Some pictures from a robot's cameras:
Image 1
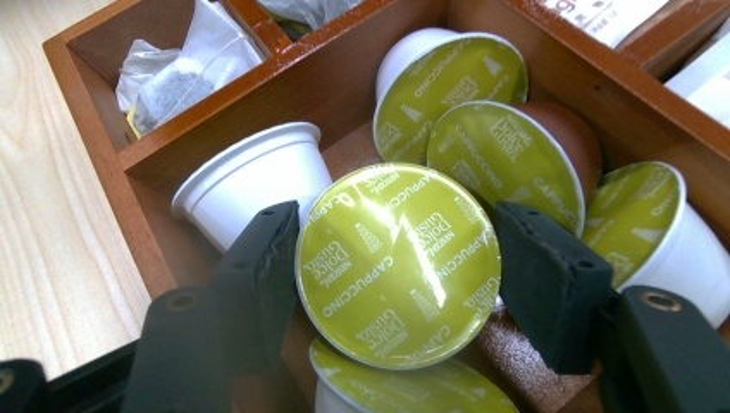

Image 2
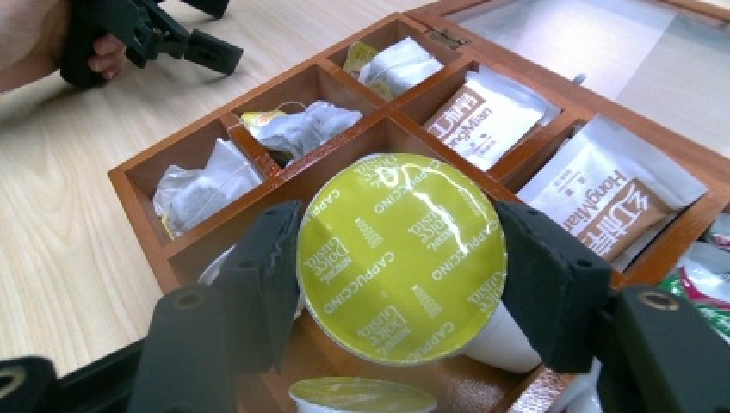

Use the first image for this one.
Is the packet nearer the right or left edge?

left

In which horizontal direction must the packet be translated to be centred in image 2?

left

